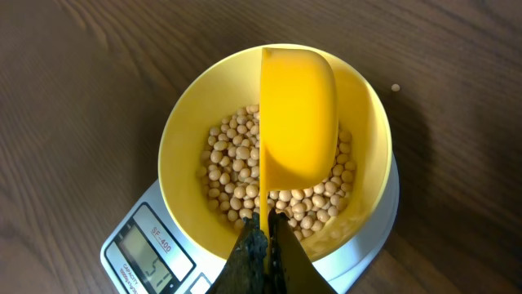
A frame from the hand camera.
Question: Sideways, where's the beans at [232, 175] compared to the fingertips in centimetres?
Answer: Left 1.7 cm

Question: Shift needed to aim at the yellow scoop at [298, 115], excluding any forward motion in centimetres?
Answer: Right 1.4 cm; up 4.2 cm

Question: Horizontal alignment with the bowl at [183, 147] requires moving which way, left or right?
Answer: Left

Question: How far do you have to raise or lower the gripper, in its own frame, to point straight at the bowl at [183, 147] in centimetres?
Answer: Up 0.3 cm

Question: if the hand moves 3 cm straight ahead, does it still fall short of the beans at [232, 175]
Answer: Yes

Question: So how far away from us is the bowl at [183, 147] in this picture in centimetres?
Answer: 16.2 cm

